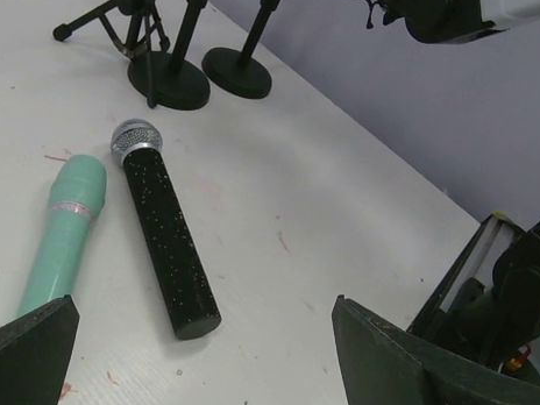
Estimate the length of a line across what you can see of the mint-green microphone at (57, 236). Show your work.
Actual size ≈ 3.3 cm
Endpoints: (43, 233), (85, 244)
Apparent size = √((85 - 43)² + (244 - 233)²) = 43 px
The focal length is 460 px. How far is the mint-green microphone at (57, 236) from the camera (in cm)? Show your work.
Distance = focal length · actual size / apparent size = 460 · 3.3 / 43 = 35.3 cm
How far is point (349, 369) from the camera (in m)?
0.133
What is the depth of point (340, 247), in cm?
52.1
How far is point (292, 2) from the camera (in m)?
0.769
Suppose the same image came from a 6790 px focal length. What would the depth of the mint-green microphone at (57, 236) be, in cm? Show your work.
Distance = focal length · actual size / apparent size = 6790 · 3.3 / 43 = 521.1 cm
